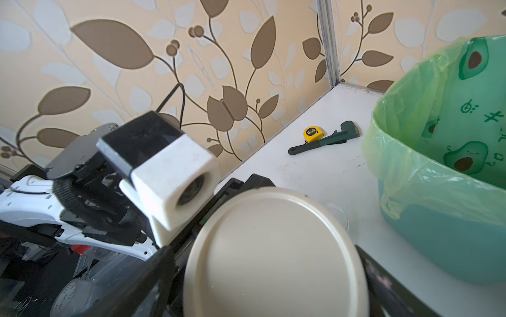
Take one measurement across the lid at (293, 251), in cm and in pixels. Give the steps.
Real size ≈ 8.1 cm
Endpoints: (190, 251), (356, 251)
Size in the image = 356 - 190 = 166 px
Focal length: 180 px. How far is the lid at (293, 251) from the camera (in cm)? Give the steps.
Depth = focal length × real size / size in the image = 180 × 8.1 / 166 = 8.8 cm
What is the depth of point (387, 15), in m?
0.497
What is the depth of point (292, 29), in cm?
62.4
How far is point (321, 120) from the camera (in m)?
0.659
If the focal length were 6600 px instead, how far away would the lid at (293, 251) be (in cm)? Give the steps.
Depth = focal length × real size / size in the image = 6600 × 8.1 / 166 = 322.0 cm
